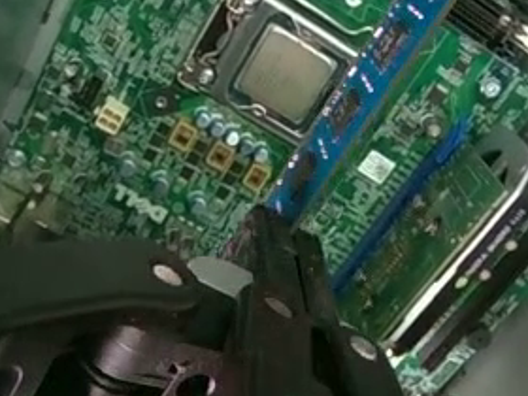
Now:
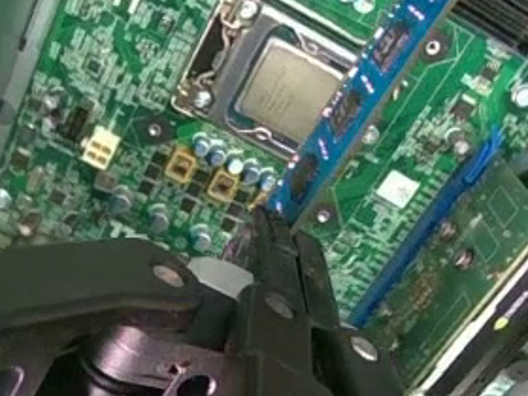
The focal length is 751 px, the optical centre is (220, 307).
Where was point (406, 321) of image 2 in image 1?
[379, 283]
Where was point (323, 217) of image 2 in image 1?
hidden
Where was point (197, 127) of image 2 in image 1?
[199, 101]
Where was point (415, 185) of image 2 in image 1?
[392, 164]
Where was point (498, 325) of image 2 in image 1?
[459, 284]
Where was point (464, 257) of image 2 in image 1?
[432, 225]
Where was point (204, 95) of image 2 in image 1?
[208, 72]
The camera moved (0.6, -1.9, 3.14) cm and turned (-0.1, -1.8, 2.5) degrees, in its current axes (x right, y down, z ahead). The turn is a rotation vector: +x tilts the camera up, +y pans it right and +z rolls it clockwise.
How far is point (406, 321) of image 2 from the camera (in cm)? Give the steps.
Match in image 1: (379, 283)
Lens distortion: small
Without the rotation = (379, 283) rotated by (0.1, 1.8, -2.5) degrees = (403, 274)
Shift in y = 274 - 321 = -47 px
Pixels from centre = 274 - 307 = -33 px
Depth = (focal length * move down - pixels from centre * move ahead) / shift = (751 * (-1.9) - (-33) * 3.14) / (-47) = (-1426.9 - (-103.62)) / (-47) = -1323.28 / (-47) = 28.2 cm
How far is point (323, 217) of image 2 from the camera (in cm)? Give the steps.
Match in image 1: hidden, so can't triangulate
Depth ≈ 30.2 cm
